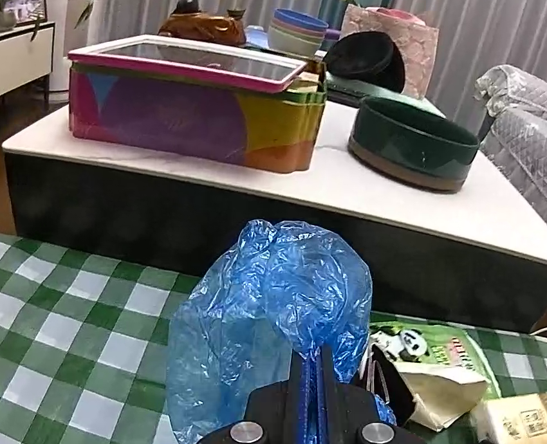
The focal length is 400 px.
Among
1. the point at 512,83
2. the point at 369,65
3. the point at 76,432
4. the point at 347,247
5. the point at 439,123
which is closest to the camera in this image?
the point at 347,247

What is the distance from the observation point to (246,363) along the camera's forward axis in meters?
0.124

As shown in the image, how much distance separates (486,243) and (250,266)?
0.261 meters

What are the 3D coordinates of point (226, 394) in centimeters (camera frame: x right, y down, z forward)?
(-1.7, 5.8, 12.5)

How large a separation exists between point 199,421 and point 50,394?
6.76 inches

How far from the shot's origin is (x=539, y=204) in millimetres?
1081

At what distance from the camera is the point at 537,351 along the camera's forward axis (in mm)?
341

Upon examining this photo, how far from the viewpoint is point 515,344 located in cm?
34.4

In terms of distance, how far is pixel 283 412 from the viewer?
0.086m

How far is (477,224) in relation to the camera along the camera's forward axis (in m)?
0.343

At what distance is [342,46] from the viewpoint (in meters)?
0.698

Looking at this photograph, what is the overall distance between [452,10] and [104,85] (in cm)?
205.7

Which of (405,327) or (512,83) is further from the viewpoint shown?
(512,83)

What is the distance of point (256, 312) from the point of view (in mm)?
127

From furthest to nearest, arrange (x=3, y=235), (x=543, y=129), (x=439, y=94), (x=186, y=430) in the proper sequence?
1. (x=439, y=94)
2. (x=543, y=129)
3. (x=3, y=235)
4. (x=186, y=430)

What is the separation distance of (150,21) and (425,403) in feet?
7.288

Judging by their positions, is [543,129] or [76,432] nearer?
[76,432]

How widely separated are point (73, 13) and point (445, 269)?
1.837 m

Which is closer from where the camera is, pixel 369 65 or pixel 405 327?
pixel 405 327

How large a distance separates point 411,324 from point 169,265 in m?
0.230

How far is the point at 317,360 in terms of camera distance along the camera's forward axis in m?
0.112

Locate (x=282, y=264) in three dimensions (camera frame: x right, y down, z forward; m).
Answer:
(0.003, 0.015, 0.143)

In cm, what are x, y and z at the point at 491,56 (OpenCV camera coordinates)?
(117.5, -95.4, 182.4)
